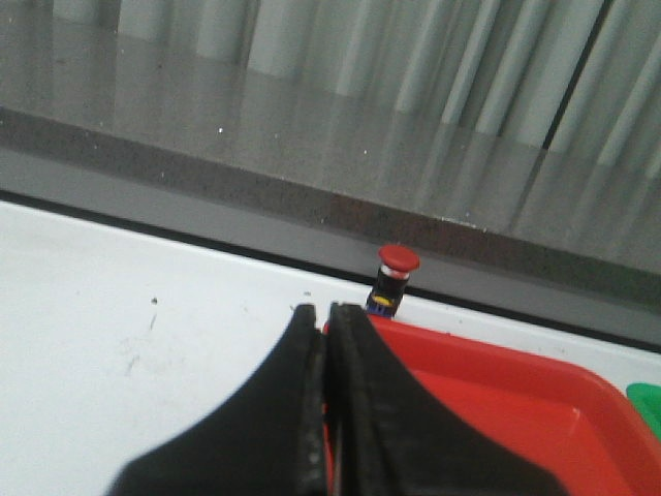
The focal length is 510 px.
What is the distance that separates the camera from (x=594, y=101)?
1123 mm

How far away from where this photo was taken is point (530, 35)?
106.8 centimetres

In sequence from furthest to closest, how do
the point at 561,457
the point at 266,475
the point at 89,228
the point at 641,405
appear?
1. the point at 89,228
2. the point at 641,405
3. the point at 561,457
4. the point at 266,475

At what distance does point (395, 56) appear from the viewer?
43.73 inches

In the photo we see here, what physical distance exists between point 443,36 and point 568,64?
10.63 inches

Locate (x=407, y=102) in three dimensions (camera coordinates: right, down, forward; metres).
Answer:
(0.168, -0.270, 1.118)

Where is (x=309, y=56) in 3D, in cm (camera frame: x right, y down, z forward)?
(-4.8, -37.0, 111.5)

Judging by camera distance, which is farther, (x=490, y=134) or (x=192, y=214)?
(x=490, y=134)

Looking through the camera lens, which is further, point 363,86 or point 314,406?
point 363,86

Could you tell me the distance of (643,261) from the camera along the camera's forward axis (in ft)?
1.857

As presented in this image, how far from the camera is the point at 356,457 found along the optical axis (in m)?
0.072

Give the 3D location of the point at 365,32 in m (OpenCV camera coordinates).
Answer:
(0.071, -0.403, 1.065)

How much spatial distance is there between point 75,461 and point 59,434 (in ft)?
0.074

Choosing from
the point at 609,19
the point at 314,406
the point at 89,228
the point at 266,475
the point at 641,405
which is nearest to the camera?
the point at 266,475

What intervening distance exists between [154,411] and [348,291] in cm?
25.0

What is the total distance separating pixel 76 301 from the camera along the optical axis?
1.355 feet

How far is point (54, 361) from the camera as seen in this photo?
35.0 centimetres

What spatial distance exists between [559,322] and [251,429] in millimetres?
593

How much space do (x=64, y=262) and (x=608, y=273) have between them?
0.542 metres

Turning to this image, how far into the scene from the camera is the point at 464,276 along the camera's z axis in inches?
22.20

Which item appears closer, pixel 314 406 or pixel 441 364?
pixel 314 406

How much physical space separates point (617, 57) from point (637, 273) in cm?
74.0

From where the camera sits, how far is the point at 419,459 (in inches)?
2.44
